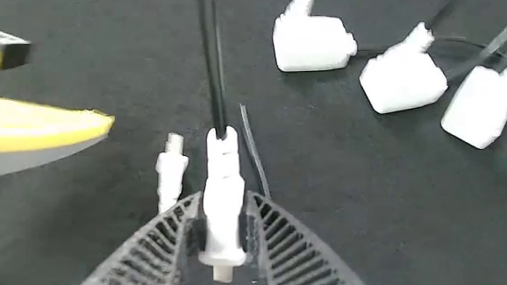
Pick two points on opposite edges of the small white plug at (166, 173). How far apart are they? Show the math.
Actual size ≈ 1.6 cm
Edge pixels: (157, 171), (182, 177)
Size in the image = √((182 − 157)² + (177 − 171)²) = 26 px
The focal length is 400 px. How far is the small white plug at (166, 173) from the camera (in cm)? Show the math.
Depth = focal length × actual size ÷ size in the image = 400 × 1.6 ÷ 26 = 24.6 cm
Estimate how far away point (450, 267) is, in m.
0.225
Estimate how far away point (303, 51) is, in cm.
27.3
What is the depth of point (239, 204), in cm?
12.7
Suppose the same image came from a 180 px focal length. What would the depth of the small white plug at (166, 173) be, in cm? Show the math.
Depth = focal length × actual size ÷ size in the image = 180 × 1.6 ÷ 26 = 11.1 cm
